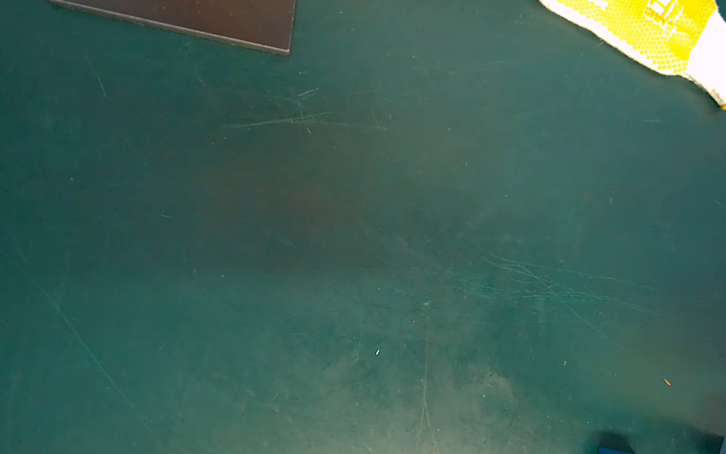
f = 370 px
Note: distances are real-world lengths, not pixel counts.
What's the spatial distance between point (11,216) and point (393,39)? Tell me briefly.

Estimated: 0.259 m.

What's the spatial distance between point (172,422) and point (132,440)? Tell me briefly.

Estimated: 0.021 m.

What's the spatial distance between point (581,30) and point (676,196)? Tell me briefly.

Estimated: 0.153 m.

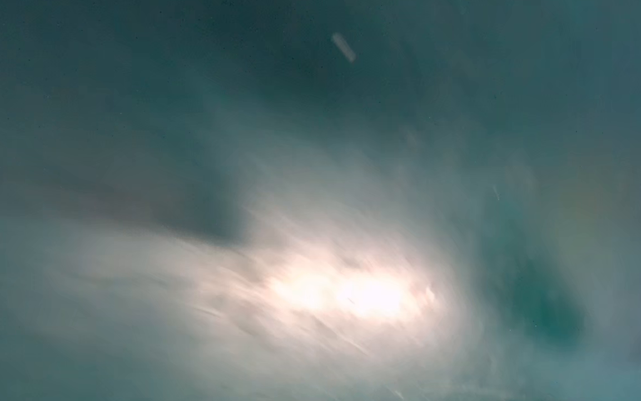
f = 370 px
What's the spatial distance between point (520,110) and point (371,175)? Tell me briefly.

Estimated: 0.061 m.

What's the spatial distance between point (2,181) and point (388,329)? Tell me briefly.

Estimated: 0.134 m.

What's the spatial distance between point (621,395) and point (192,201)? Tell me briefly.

Estimated: 0.290 m.

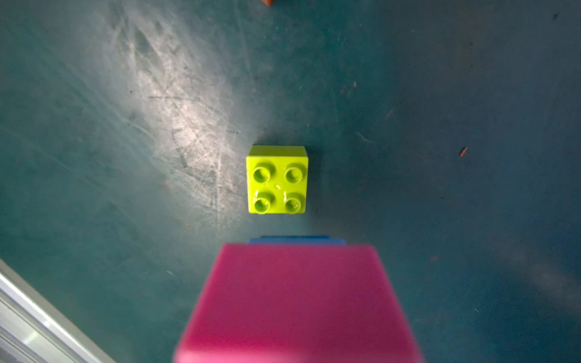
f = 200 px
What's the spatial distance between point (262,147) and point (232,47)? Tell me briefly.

Estimated: 0.049 m.

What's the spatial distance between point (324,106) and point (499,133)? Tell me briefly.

Estimated: 0.111 m.

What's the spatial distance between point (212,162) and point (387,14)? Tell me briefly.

Estimated: 0.118 m.

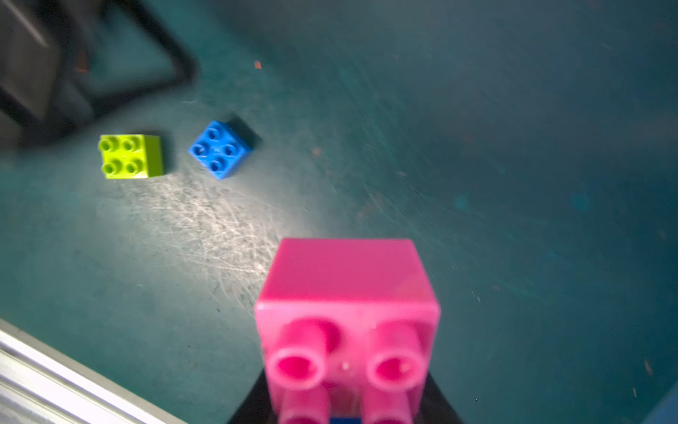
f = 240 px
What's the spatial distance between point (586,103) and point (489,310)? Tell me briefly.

Estimated: 0.203 m.

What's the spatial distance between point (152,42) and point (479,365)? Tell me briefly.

Estimated: 0.416 m.

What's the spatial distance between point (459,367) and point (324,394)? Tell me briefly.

Estimated: 0.260 m.

